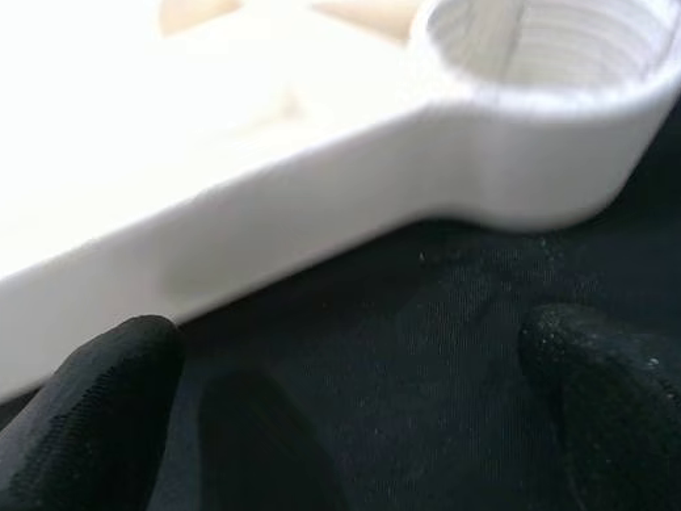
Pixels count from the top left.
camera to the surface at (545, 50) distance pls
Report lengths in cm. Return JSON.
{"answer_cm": 13.0}
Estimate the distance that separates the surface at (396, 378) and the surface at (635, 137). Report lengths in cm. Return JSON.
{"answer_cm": 6.7}
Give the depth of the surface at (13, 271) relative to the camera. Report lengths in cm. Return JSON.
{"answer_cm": 8.7}
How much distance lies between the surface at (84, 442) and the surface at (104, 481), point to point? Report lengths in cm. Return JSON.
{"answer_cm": 0.6}
